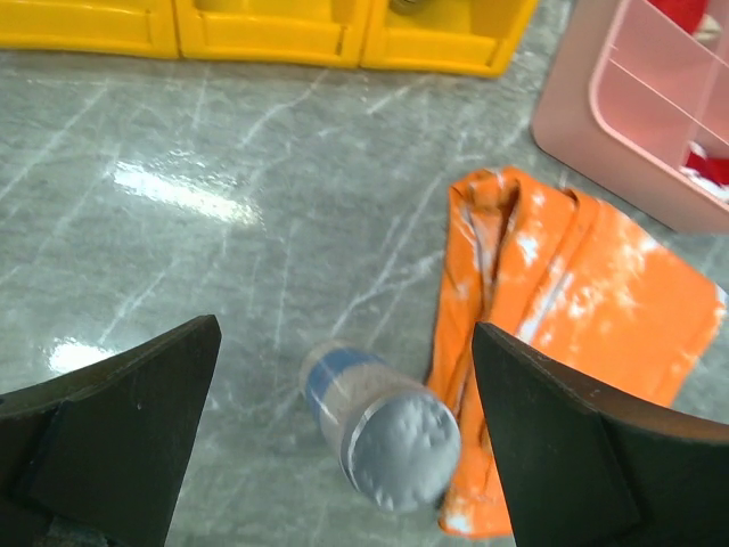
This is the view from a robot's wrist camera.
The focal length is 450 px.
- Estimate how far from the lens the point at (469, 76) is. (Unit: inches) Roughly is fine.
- 15 in
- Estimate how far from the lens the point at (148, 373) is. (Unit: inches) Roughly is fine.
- 4 in
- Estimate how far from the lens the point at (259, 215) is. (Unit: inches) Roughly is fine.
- 13 in
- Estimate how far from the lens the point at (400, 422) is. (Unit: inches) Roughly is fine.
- 8 in
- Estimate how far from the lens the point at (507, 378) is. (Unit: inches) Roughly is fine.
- 4 in
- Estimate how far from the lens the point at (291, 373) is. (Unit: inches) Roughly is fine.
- 13 in
